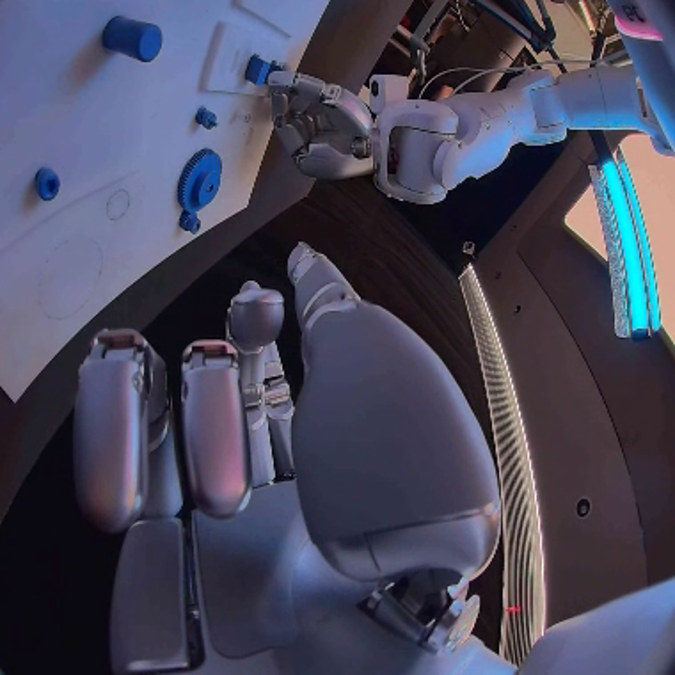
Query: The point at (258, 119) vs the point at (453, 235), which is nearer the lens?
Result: the point at (258, 119)
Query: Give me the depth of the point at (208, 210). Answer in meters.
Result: 0.27 metres
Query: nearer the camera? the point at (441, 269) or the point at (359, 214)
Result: the point at (359, 214)
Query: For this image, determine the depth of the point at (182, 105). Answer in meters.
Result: 0.13 metres
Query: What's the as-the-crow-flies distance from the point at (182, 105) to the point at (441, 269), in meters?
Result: 2.79 metres
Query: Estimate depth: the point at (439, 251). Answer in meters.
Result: 2.72 metres
